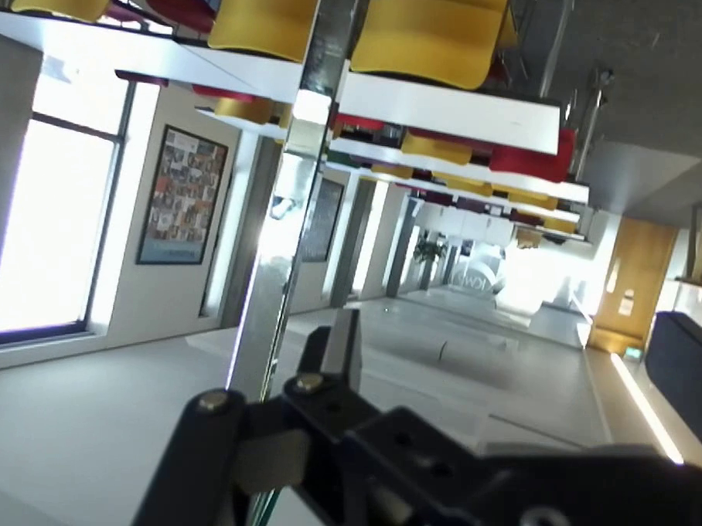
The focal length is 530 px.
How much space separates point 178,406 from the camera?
3937 millimetres

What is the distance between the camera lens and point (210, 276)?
229.31 inches

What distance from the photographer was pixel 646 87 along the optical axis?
3.201m

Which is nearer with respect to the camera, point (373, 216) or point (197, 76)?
point (197, 76)

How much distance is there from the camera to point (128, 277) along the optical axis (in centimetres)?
476.3

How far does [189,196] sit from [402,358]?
3.022 m

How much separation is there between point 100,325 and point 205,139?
1.908 meters

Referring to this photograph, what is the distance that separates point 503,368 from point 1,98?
5972 millimetres

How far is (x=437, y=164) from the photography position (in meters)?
3.627

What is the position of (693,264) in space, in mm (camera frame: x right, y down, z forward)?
(4443, 20, 6513)

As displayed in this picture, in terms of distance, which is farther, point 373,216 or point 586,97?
point 373,216

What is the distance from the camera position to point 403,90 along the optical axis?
6.449 ft

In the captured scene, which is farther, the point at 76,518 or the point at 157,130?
the point at 157,130

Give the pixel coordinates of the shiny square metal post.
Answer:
(304, 140)

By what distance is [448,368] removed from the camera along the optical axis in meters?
6.376

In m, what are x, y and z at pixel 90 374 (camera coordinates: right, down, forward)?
(-1.952, 0.842, 4.198)

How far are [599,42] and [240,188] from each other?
3.958m

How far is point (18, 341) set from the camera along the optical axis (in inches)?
165.63
